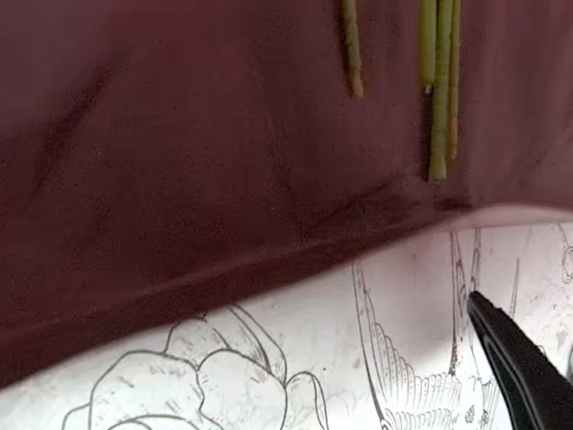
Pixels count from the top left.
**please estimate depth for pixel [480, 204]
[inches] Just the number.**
9.7

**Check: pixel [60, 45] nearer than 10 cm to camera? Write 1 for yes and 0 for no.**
0

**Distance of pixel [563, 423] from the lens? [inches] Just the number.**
5.7

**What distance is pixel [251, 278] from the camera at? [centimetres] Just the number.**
17.0

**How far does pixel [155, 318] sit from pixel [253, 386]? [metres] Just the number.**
0.044

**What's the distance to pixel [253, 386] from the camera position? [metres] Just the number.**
0.176

